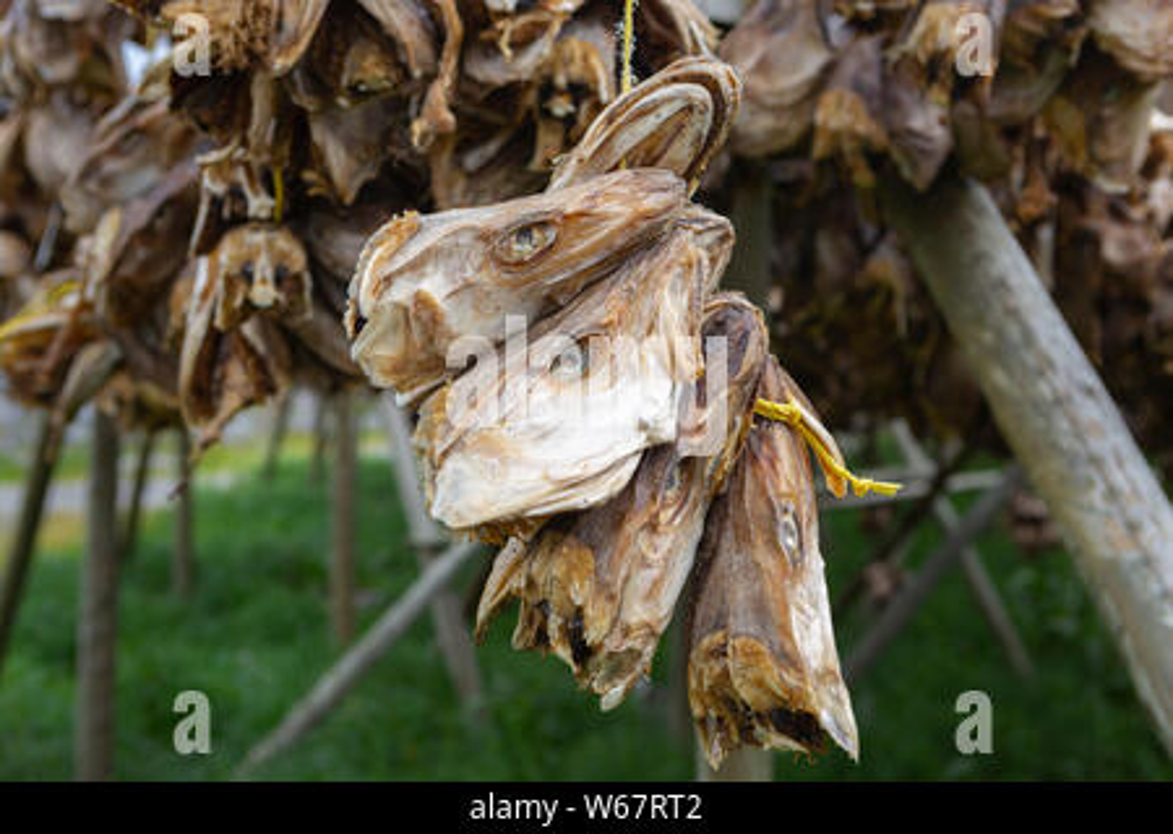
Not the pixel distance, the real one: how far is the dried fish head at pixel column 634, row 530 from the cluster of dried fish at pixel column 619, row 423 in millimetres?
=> The distance is about 83 millimeters.
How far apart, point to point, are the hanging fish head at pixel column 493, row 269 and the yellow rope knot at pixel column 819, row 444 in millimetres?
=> Straight line: 280 millimeters.
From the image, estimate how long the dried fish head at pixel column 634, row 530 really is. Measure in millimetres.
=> Estimated 262 millimeters.
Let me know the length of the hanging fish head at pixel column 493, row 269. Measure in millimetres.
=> around 251 millimeters
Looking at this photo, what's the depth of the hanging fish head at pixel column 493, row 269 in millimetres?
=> I'd say 1128 millimeters.
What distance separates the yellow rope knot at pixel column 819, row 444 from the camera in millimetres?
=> The depth is 1216 millimeters.
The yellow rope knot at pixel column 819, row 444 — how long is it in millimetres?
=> 121 millimeters end to end.
